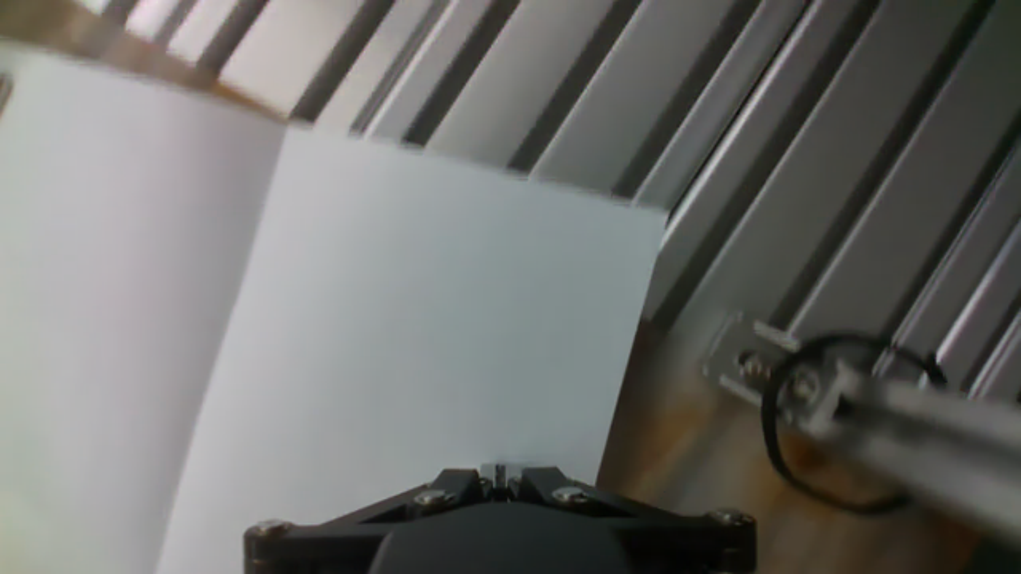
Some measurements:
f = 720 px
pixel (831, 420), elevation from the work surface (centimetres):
3.7
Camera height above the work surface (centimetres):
27.8
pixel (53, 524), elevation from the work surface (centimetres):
0.0
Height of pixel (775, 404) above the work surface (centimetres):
2.9
